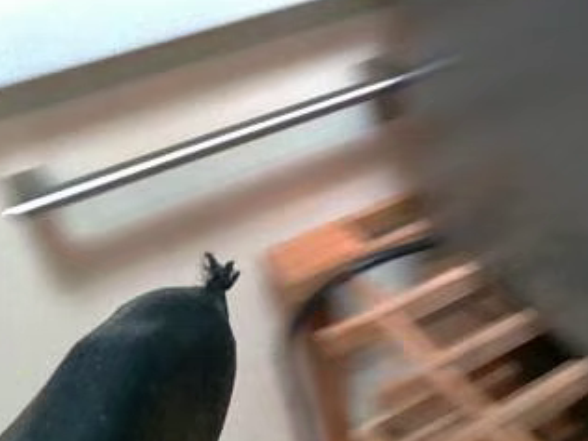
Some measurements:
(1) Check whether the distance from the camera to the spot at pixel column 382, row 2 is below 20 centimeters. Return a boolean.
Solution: False
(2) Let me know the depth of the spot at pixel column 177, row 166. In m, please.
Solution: 0.343 meters.
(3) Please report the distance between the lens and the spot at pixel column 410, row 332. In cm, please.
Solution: 39.2 centimeters.
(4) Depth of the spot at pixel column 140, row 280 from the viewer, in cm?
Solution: 38.6 centimeters.
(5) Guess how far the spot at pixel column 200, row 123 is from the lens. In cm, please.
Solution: 36.2 centimeters.
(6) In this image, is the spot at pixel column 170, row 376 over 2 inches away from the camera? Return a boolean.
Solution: True
